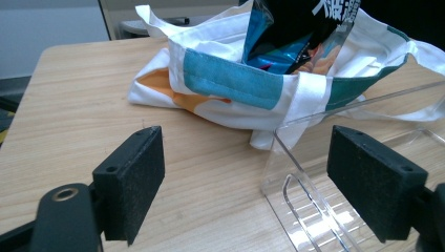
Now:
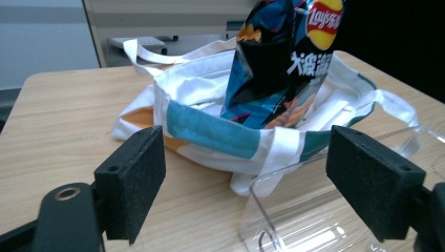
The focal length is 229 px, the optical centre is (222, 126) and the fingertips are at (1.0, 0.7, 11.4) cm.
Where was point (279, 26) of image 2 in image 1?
out of view
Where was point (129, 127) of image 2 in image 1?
[145, 90]
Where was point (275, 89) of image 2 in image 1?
[298, 35]
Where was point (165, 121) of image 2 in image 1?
[181, 72]
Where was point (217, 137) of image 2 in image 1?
[237, 85]
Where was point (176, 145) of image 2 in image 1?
[193, 104]
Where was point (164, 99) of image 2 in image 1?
[180, 50]
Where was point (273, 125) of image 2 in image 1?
[296, 72]
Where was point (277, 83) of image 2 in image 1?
[300, 28]
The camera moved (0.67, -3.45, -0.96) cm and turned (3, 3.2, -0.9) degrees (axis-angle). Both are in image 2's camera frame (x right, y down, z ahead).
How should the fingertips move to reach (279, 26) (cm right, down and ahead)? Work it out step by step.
Same point in image 1: out of view, so can't triangulate
Depth ≈ 21.2 cm
Right of the camera = (x − centre x) × depth ÷ focal length = (279 − 222) × 21.2 ÷ 229 = 5.3 cm
Down from the camera = (y − centre y) × depth ÷ focal length = (26 − 126) × 21.2 ÷ 229 = -9.3 cm
From the fingertips = (right, down, depth) − fingertips = (5.3, -9.3, 21.2) − (1.0, 0.7, 11.4) = (4.3, -10.0, 9.8) cm
Between the fingers? no
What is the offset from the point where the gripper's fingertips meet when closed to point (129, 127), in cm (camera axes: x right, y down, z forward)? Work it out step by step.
Same point in image 1: (145, 90)
Lens distortion: small
With the camera's turn undone = (145, 90) rotated by (-3, -3.2, 0.9) degrees = (132, 100)
Disparity in y = 100 − 127 = -27 px
Pixels from centre = 100 − 126 = -26 px
Depth = (focal length × move down − pixels from centre × move ahead) ÷ disparity = (229 × (-3.45) − (-26) × (-0.96)) ÷ (-27) = (-790.05 − 24.96) ÷ (-27) = -815.01 ÷ (-27) = 30.2 cm
Right of the camera ≈ -12.4 cm
Down from the camera ≈ 0.2 cm
From the fingertips = (right, down, depth) − fingertips = (-12.4, 0.2, 30.2) − (1.0, 0.7, 11.4) = (-13.4, -0.5, 18.8) cm
Between the fingers? no
